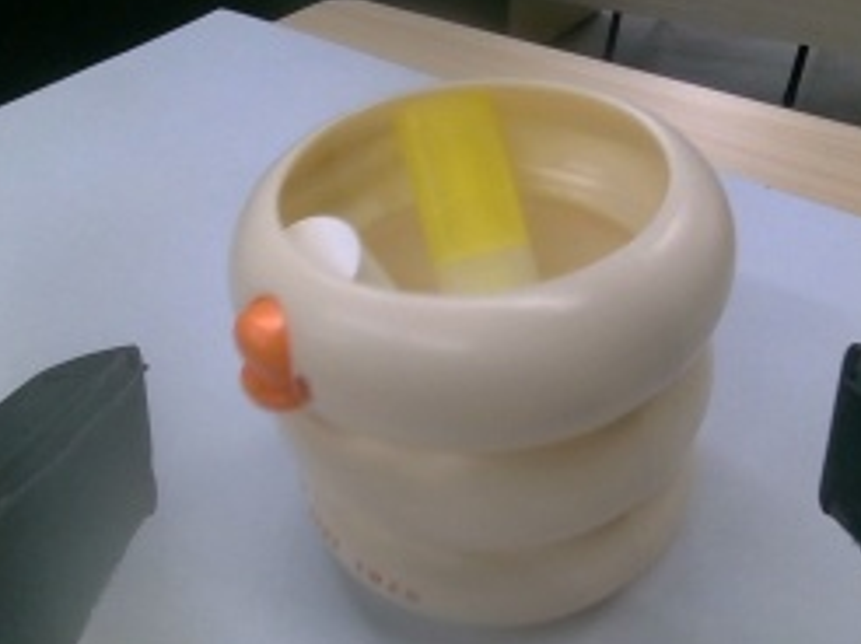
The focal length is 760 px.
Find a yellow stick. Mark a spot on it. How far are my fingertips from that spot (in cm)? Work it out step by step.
Where the fingertips would meet: at (478, 371), depth: about 11.2 cm
Yellow stick: at (467, 194), depth: about 18.2 cm
Ahead = object depth - fingertip depth = 18.2 - 11.2 = 7.0 cm
Right of the fingertips: about 0.3 cm
Down from the fingertips: about -3.8 cm
Straight-line distance = sqrt(ahead^2 + right^2 + down^2) = sqrt(7.0^2 + 0.3^2 + (-3.8)^2) = 8.0 cm
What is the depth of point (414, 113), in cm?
18.1
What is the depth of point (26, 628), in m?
0.065
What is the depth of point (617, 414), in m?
0.136
